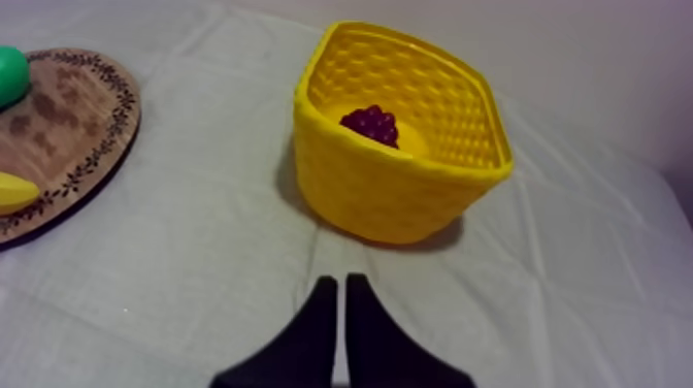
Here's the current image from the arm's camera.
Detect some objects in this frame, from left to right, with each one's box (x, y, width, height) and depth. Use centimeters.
round wooden board: [0, 48, 140, 201]; 32.7 cm
yellow plastic basket: [294, 22, 220, 222]; 42.0 cm
purple toy grapes: [340, 105, 58, 44]; 37.4 cm

